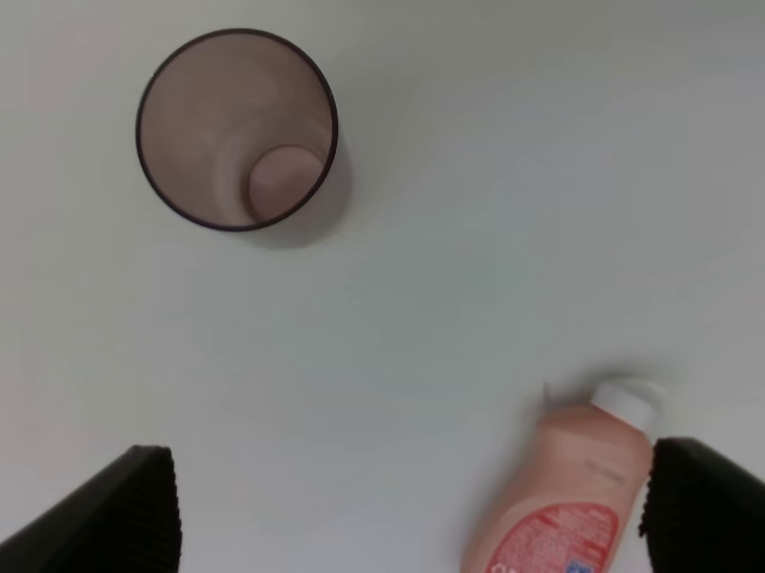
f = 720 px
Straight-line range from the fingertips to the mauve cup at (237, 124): 22 cm.
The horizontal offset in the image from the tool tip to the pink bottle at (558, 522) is 7 cm to the right.
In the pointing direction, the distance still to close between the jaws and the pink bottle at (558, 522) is 14 cm.
